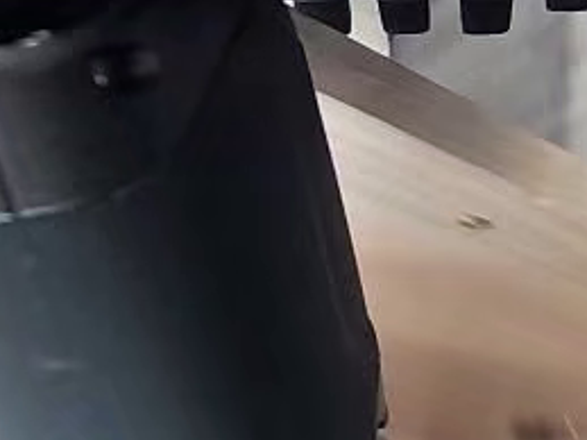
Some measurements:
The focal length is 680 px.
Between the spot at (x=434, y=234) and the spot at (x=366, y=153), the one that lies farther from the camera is the spot at (x=434, y=234).
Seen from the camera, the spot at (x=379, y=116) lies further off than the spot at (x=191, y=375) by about 57 millimeters.
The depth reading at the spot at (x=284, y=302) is 67 millimeters.
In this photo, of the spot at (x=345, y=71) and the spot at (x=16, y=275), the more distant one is the spot at (x=345, y=71).
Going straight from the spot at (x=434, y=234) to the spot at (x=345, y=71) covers 71 millimeters.
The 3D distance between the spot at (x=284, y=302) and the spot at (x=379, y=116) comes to 62 millimeters.
